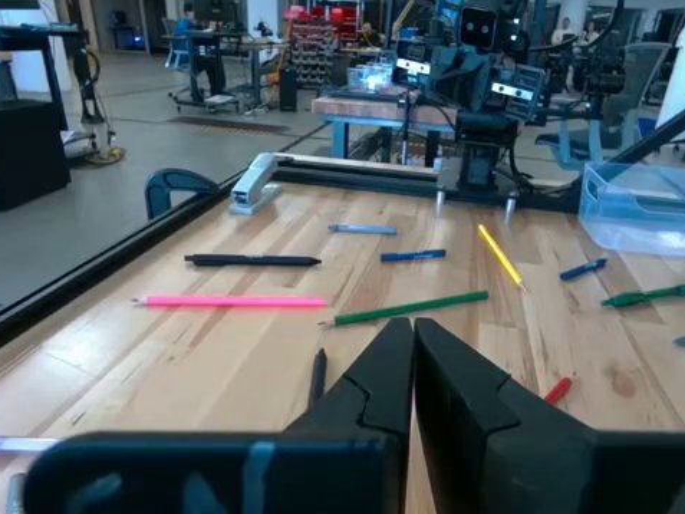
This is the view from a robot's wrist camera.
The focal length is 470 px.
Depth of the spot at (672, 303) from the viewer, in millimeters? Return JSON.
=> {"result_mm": 449}
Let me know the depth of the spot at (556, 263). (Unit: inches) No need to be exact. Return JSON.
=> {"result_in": 21}
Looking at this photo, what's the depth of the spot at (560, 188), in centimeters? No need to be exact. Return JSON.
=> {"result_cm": 70}
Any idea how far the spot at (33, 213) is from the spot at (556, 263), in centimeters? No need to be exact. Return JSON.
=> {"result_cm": 324}
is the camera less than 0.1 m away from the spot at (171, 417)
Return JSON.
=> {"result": false}
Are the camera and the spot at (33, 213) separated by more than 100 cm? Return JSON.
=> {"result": true}
